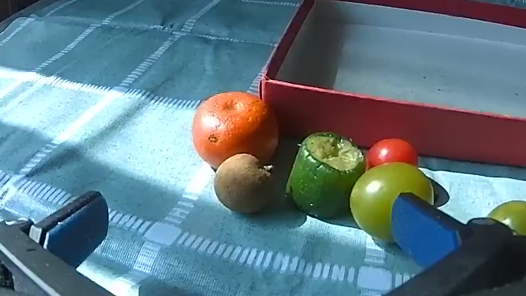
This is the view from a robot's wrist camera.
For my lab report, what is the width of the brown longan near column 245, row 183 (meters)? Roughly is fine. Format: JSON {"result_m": 0.03}
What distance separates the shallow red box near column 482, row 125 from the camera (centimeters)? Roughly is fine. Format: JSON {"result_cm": 20}
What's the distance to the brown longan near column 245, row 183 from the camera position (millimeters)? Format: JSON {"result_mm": 185}
